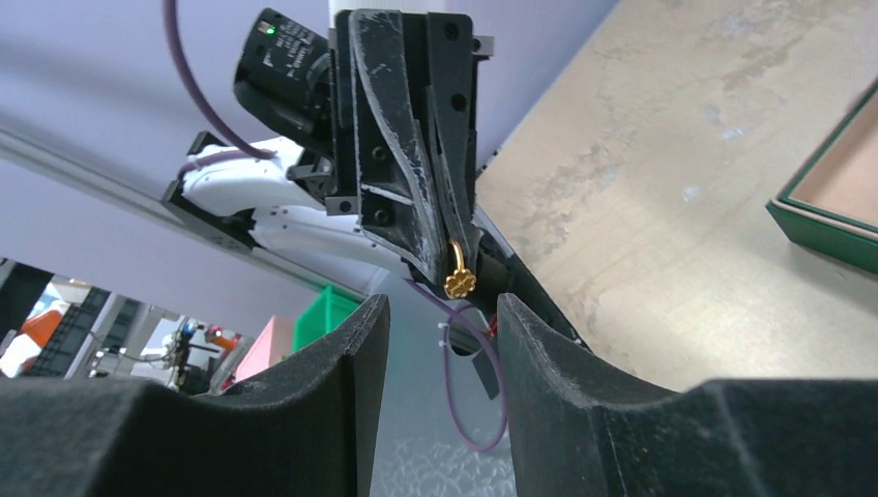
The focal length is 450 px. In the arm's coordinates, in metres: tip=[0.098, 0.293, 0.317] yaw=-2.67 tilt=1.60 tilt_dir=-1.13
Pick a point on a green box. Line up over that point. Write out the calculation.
Green box: at (837, 233)
Going straight down, the gripper lands at: (773, 473)
Error right in the picture ≈ 0.109 m
Error up in the picture ≈ 0.113 m
Picture right, in the arm's axes = (cos(yaw), sin(yaw)) = (cos(-2.67), sin(-2.67)) = (-0.891, -0.454)
Picture up, in the arm's axes = (-sin(yaw), cos(yaw)) = (0.454, -0.891)
Move = error right × picture right + error up × picture up = 0.109 × (-0.891, -0.454) + 0.113 × (0.454, -0.891) = (-0.046, -0.150) m
Goal = tip + move = (0.098, 0.293) + (-0.046, -0.150) = (0.052, 0.143) m
Distance to move = √((-0.046)² + (-0.150)²) = 0.157 m
Lined up already (within 0.02 m)? 0.157 ≥ 0.02, so no
